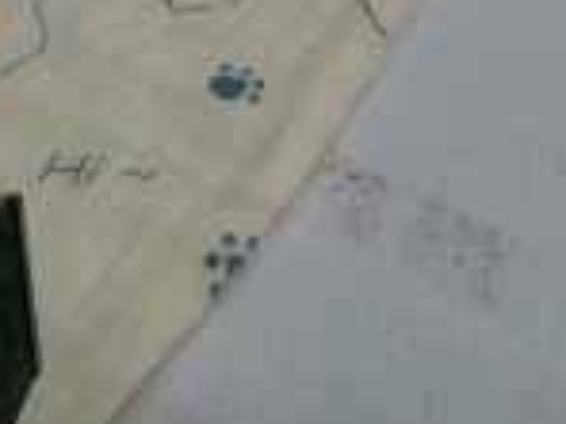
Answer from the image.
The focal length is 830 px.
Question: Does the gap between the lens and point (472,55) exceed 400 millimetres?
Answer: nope

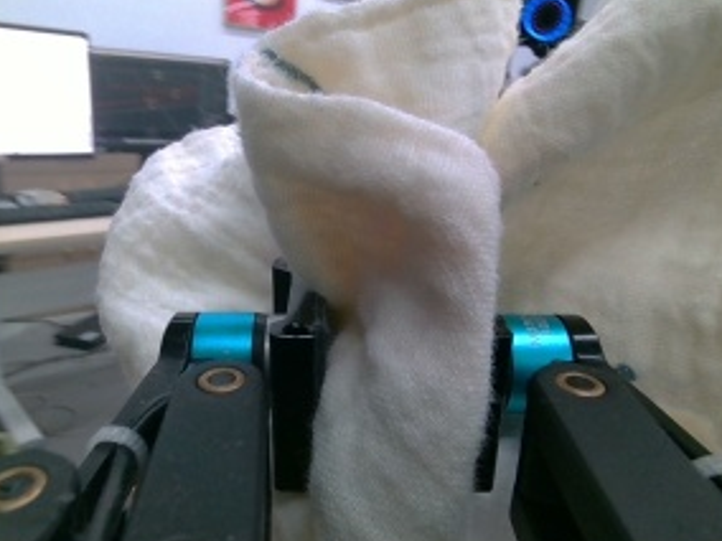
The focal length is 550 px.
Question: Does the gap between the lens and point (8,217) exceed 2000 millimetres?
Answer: nope

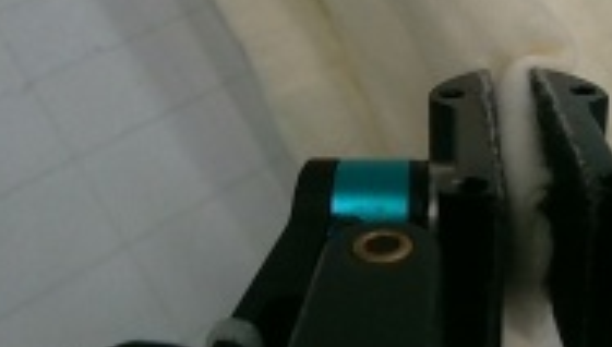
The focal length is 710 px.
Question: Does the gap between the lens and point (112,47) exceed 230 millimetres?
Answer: nope

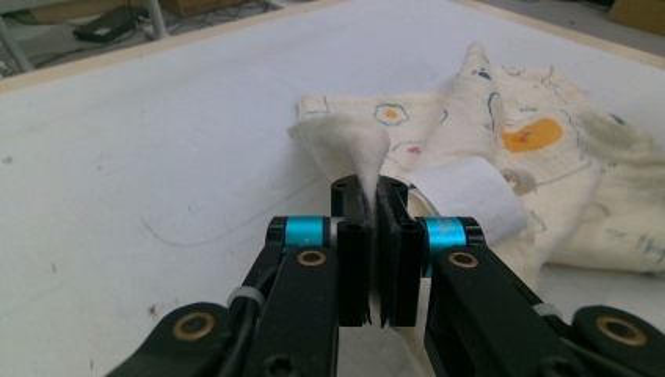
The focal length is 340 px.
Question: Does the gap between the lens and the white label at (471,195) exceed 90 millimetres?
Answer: yep

